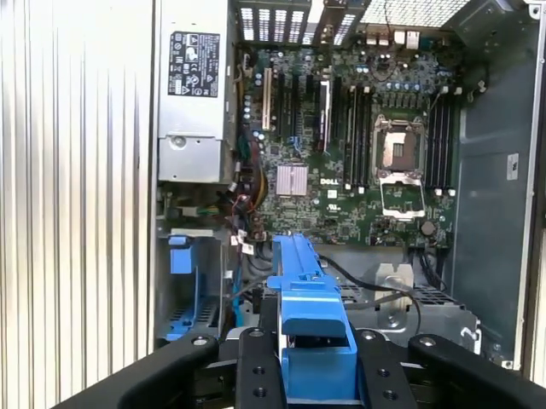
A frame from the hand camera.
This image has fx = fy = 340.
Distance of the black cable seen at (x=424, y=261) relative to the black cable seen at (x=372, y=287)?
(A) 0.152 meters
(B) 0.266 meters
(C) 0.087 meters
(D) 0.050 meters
(A)
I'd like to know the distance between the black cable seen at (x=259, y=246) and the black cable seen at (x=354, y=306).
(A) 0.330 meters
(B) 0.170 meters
(B)
